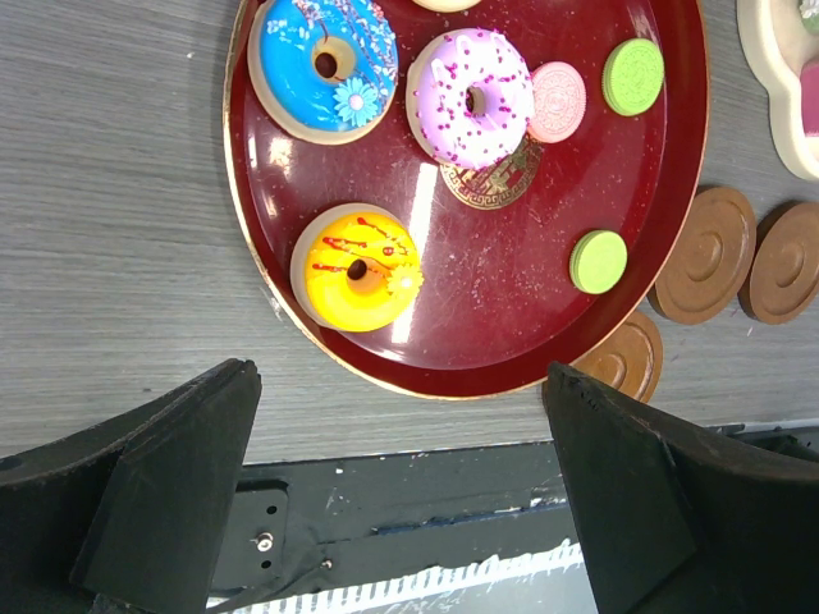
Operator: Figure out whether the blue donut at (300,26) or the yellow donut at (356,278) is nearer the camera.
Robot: the blue donut
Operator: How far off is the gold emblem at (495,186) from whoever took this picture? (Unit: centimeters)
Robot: approx. 30.3 cm
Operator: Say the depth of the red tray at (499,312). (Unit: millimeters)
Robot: approx. 332 mm
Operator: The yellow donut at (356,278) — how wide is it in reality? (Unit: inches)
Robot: approx. 2.6 in
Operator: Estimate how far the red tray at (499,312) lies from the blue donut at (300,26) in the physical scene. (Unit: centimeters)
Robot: approx. 20.2 cm
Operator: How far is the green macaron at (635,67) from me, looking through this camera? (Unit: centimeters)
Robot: approx. 30.9 cm
